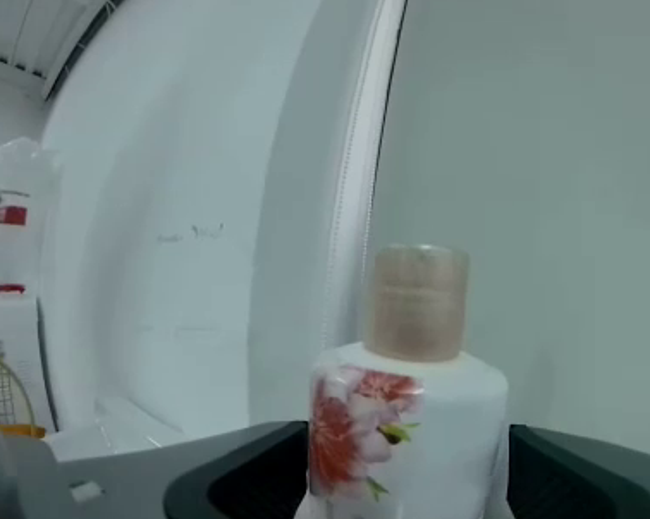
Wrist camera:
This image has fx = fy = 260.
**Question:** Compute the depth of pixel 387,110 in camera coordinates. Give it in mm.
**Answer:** 319 millimeters.

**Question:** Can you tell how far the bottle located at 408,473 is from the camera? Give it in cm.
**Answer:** 5.1 centimeters.

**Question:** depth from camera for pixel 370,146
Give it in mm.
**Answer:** 317 millimeters.

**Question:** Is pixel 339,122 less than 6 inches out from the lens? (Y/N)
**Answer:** N.

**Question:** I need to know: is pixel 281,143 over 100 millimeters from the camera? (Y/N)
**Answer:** Y.

